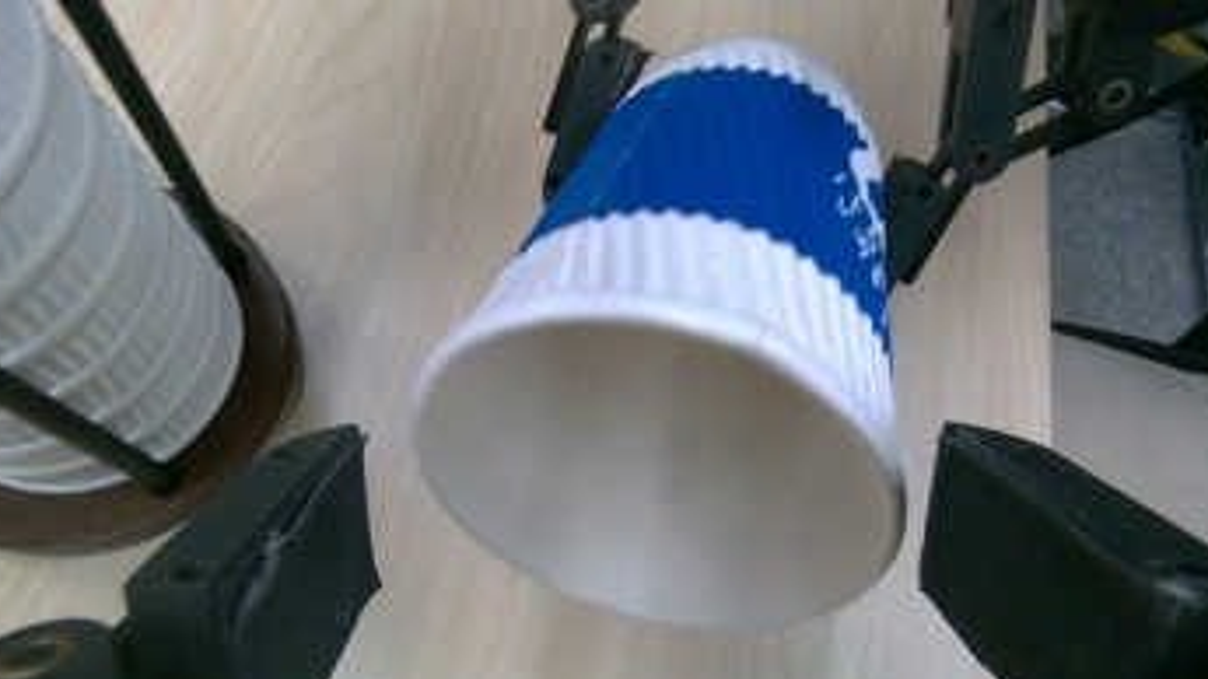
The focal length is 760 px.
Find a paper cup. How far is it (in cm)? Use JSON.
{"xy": [670, 292], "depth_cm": 8.8}
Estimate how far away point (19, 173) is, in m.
0.12
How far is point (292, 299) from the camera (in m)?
0.23
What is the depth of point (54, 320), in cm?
13.6
